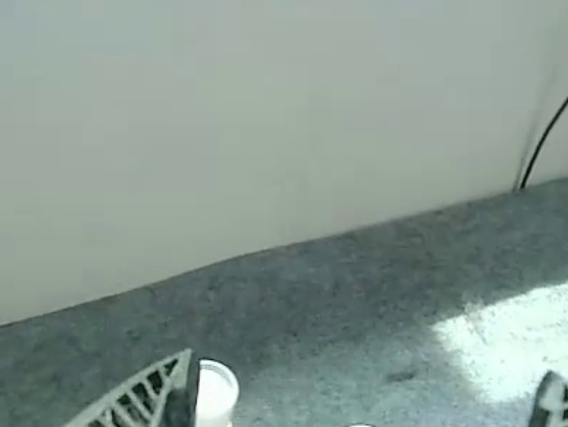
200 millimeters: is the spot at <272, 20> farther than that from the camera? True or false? True.
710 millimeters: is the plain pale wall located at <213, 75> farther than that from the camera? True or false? False.
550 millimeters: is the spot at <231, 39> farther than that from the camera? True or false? False.
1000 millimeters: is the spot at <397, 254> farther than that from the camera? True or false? False.
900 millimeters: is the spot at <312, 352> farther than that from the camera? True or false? False.
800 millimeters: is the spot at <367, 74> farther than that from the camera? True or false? False.
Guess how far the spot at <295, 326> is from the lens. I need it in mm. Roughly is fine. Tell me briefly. Approximately 387 millimeters.
